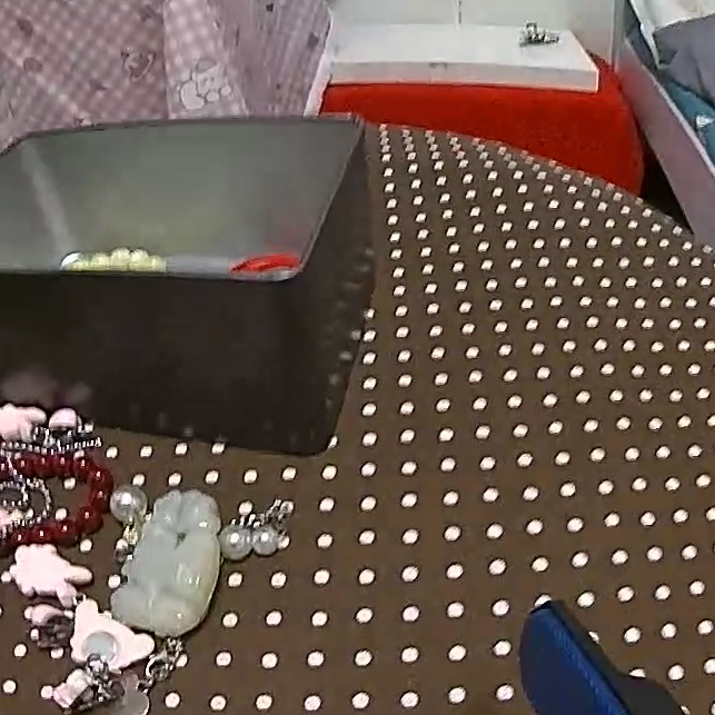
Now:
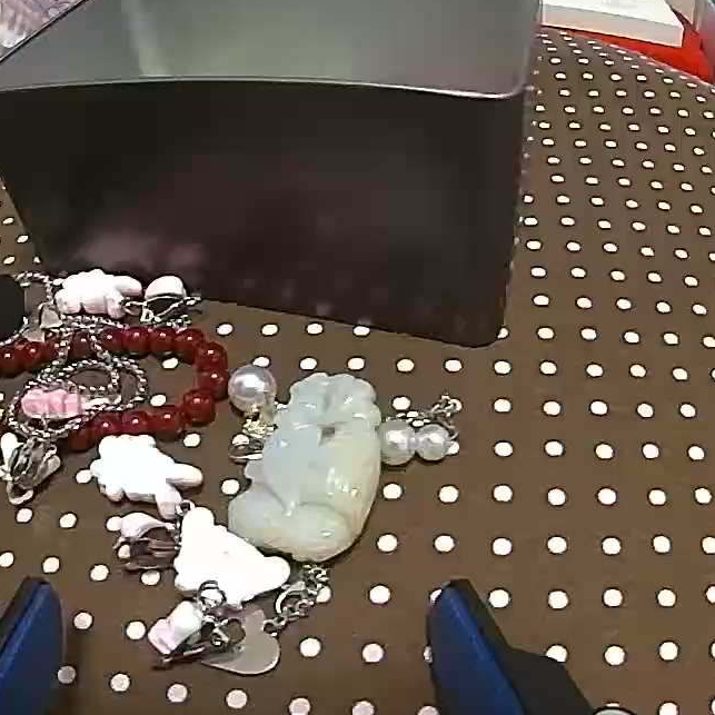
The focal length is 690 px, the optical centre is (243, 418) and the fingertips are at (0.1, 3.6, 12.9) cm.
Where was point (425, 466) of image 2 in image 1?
[260, 559]
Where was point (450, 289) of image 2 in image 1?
[280, 417]
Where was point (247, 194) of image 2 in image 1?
[117, 350]
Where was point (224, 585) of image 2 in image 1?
[105, 657]
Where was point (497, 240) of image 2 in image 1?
[312, 379]
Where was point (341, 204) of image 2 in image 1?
[190, 357]
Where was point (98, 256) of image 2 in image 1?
[10, 392]
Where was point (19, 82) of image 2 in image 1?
out of view
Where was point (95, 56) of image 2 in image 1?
[1, 210]
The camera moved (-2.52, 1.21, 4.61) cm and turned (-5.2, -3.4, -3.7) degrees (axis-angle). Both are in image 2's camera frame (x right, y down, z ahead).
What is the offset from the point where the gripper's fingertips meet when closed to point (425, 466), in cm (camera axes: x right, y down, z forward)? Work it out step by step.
Same point in image 1: (260, 559)
Lens distortion: small
Without the rotation = (260, 559) rotated by (5.2, 3.4, 3.7) degrees = (294, 497)
Parallax in x = 294 − 425 = -131 px
Pixels from centre = 294 − 243 = 51 px
Depth = (focal length × move right − pixels from centre × move ahead) / parallax = (690 × (-2.52) − 51 × 4.61) / (-131) = (-1738.8 − 235.11) / (-131) = -1973.91 / (-131) = 15.1 cm
Right of the camera = (x − centre x) × depth / focal length = (425 − 243) × 15.1 / 690 = 4.0 cm
Down from the camera = (y − centre y) × depth / focal length = (466 − 418) × 15.1 / 690 = 1.1 cm
From the fingertips = (right, down, depth) − fingertips = (4.0, 1.1, 15.1) − (0.1, 3.6, 12.9) = (3.9, -2.5, 2.2) cm
Between the fingers? no
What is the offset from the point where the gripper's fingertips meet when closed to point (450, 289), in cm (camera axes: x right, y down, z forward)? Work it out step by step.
Same point in image 1: (280, 417)
Lens distortion: too large to triangulate
Depth ≈ 15.3 cm
Right of the camera ≈ 4.8 cm
Down from the camera ≈ -3.0 cm
From the fingertips = (right, down, depth) − fingertips = (4.8, -3.0, 15.3) − (0.1, 3.6, 12.9) = (4.7, -6.6, 2.4) cm
Between the fingers? no
